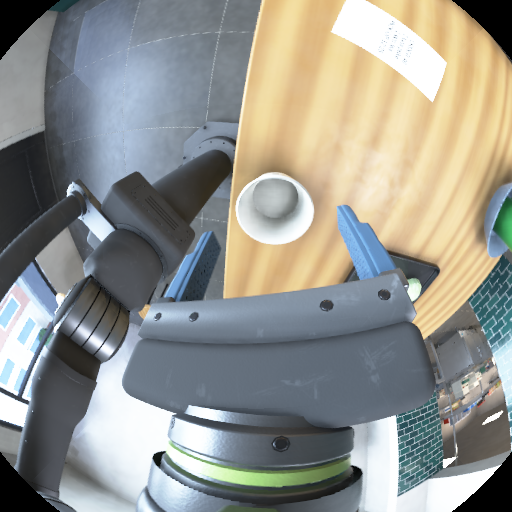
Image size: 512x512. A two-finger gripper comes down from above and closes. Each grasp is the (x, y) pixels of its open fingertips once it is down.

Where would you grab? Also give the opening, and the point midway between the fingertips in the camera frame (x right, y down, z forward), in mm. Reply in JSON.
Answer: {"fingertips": [[234, 196], [316, 199]], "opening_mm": 90, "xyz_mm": [21, -64, 204]}

